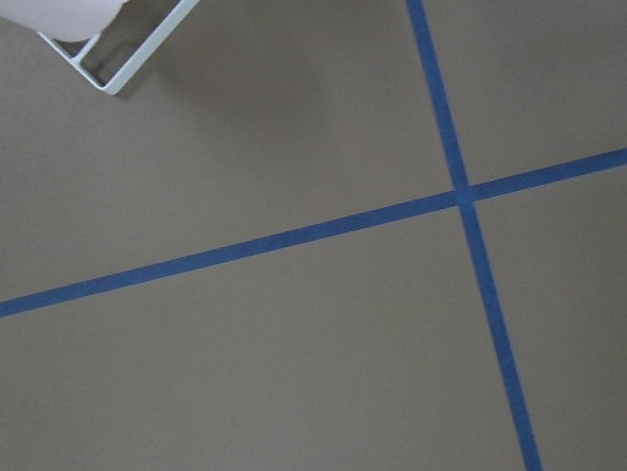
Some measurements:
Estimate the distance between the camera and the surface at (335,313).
About 0.358 metres.
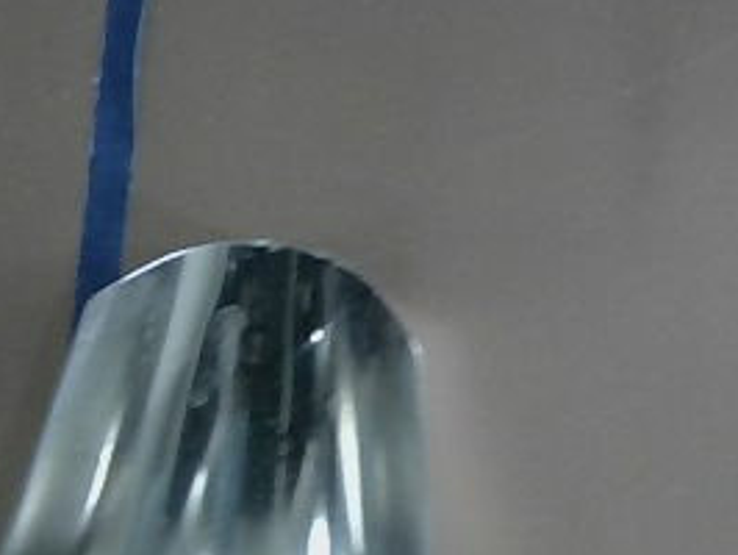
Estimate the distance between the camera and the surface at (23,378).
About 0.297 metres.
